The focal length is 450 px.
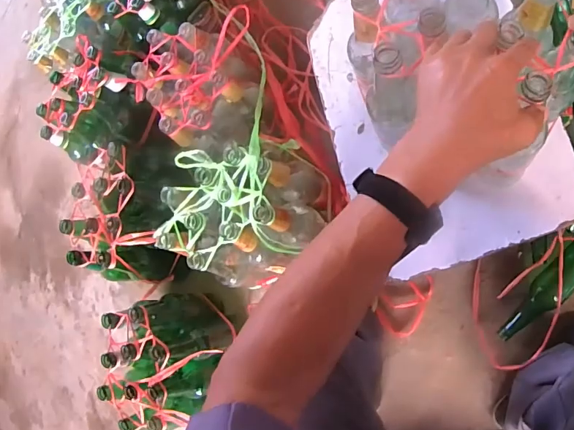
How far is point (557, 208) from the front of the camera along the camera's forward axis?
534mm

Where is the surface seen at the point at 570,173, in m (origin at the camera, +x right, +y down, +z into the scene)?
(0.388, -0.054, 0.532)

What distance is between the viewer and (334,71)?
2.170 feet

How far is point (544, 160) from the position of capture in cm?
54.3

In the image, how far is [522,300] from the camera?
27.97 inches

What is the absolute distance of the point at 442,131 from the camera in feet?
1.051

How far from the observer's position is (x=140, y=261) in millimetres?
812

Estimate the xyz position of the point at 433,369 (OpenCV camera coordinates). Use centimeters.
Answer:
(24.8, 28.6, 75.9)

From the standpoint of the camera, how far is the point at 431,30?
1.232 feet

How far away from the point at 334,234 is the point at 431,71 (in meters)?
0.156

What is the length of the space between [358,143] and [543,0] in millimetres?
338

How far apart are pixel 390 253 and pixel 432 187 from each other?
58 mm

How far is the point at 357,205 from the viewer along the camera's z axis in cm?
33.2

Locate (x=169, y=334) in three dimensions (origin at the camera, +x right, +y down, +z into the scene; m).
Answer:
(-0.221, 0.209, 0.773)

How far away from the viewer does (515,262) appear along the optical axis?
2.397 feet

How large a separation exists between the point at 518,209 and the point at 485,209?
4.6cm
